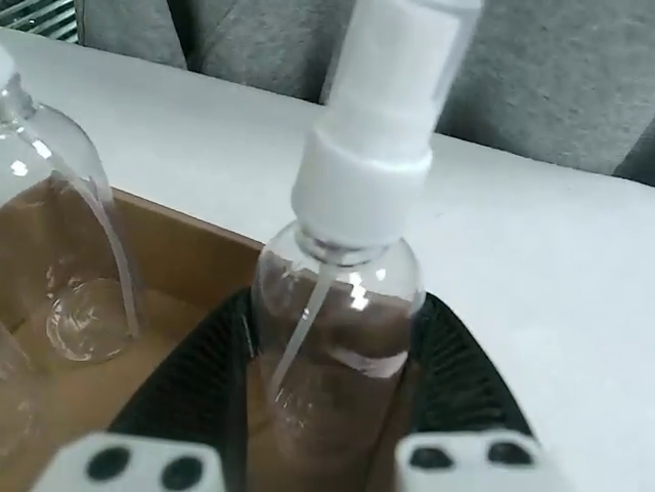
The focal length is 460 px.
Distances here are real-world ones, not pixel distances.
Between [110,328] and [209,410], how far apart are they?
0.125m

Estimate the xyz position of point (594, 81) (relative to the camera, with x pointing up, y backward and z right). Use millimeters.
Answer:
(100, -281, 156)

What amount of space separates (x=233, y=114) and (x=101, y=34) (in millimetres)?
154

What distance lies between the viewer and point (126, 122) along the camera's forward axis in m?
0.299

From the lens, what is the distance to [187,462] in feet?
0.241

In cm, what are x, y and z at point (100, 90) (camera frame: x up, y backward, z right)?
(10.7, -32.0, -16.3)

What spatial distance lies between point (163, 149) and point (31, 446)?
0.588 feet

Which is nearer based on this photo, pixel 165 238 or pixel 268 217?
pixel 165 238

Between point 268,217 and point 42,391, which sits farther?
point 268,217

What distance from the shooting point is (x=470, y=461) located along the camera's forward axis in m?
0.075

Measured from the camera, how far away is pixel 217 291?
0.200m

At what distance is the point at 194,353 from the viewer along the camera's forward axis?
0.342 feet

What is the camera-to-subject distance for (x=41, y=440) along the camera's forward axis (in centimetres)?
16.6

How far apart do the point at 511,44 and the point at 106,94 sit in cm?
26.6

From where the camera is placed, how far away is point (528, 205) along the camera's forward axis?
0.926ft

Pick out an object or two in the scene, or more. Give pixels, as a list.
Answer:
- spray-topped bottle [343,297]

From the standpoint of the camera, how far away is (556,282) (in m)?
0.242

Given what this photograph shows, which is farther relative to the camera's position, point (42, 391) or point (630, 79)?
point (630, 79)
